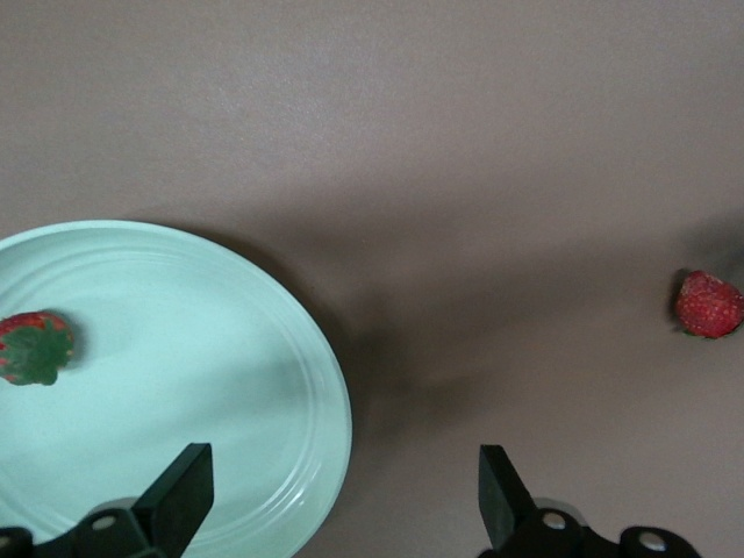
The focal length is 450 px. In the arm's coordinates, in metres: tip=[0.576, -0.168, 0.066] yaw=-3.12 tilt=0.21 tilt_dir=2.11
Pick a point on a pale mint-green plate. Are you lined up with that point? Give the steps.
Pale mint-green plate: pixel (198, 349)
Going straight down, the gripper lands at: (342, 393)
Gap right in the picture ≈ -0.069 m
Gap up in the picture ≈ 0.016 m
Picture right, in the arm's axes = (cos(yaw), sin(yaw)) = (cos(-3.12), sin(-3.12)) = (-1.000, -0.022)
Picture up, in the arm's axes = (-sin(yaw), cos(yaw)) = (0.022, -1.000)
Move = gap right × picture right + gap up × picture up = -0.069 × (-1.000, -0.022) + 0.016 × (0.022, -1.000) = (0.069, -0.014) m
New position = tip + move = (0.576, -0.168) + (0.069, -0.014) = (0.645, -0.182) m
Length of the move = √(0.069² + (-0.014)²) = 0.070 m
Lined up (within 0.02 m)? 0.070 ≥ 0.02, so no
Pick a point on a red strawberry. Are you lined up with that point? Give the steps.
Red strawberry: pixel (709, 305)
Going straight down, the gripper lands at: (342, 393)
Gap right in the picture ≈ 0.183 m
Gap up in the picture ≈ 0.031 m
Picture right, in the arm's axes = (cos(yaw), sin(yaw)) = (cos(-3.12), sin(-3.12)) = (-1.000, -0.022)
Picture up, in the arm's axes = (-sin(yaw), cos(yaw)) = (0.022, -1.000)
Move = gap right × picture right + gap up × picture up = 0.183 × (-1.000, -0.022) + 0.031 × (0.022, -1.000) = (-0.182, -0.035) m
New position = tip + move = (0.576, -0.168) + (-0.182, -0.035) = (0.394, -0.203) m
Length of the move = √((-0.182)² + (-0.035)²) = 0.185 m
Lined up (within 0.02 m)? 0.185 ≥ 0.02, so no
